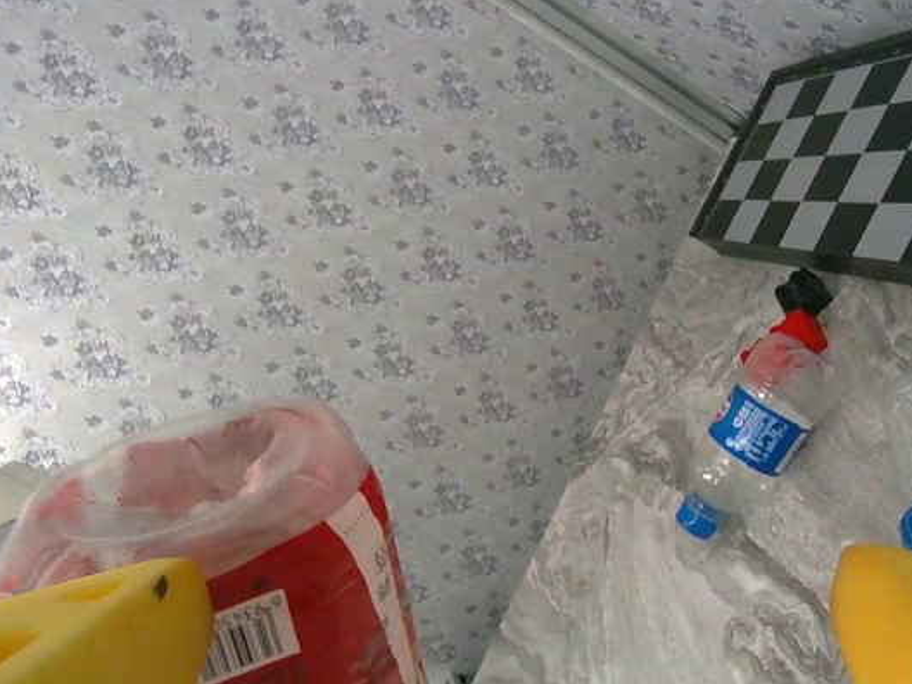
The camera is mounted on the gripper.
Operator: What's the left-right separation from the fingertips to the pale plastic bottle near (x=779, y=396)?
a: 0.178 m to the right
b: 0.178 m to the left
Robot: a
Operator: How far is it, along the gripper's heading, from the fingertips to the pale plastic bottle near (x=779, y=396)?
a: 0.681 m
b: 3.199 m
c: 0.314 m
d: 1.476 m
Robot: c
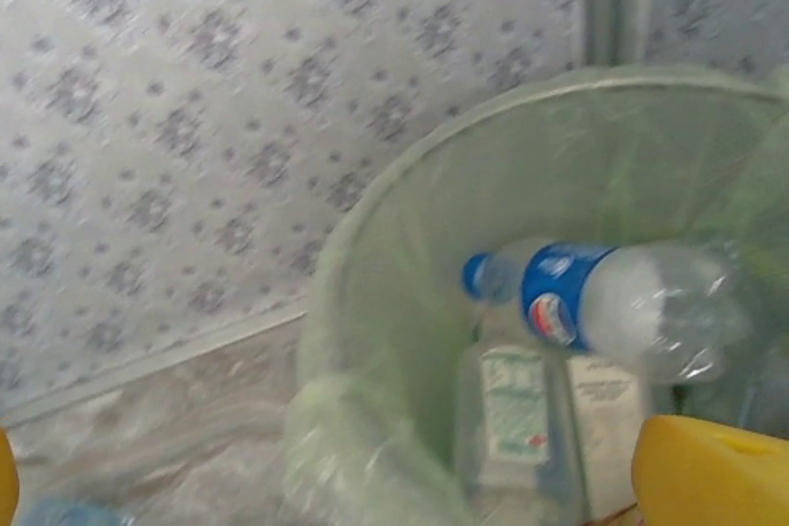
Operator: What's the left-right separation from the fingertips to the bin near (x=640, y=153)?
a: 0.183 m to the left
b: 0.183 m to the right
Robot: b
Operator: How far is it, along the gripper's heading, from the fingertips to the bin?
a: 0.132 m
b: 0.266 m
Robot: b
